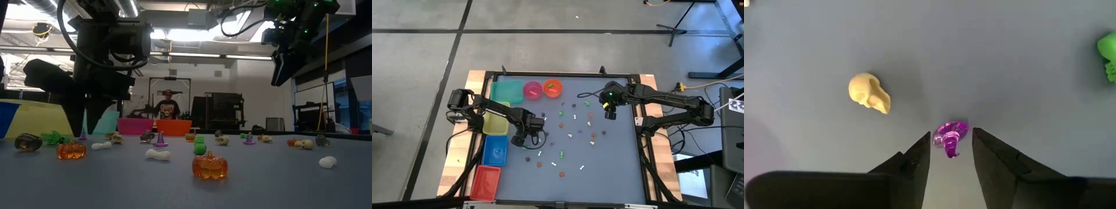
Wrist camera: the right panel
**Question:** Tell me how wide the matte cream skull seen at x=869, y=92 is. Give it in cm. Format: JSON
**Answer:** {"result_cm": 1.6}

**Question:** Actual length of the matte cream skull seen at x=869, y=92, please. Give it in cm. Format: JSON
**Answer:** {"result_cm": 2.3}

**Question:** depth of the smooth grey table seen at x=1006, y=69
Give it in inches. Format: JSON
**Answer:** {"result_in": 3.9}

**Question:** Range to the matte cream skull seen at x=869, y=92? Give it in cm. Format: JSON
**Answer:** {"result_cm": 9.5}

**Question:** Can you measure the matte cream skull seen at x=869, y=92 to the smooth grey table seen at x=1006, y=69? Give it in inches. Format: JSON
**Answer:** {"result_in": 2.8}

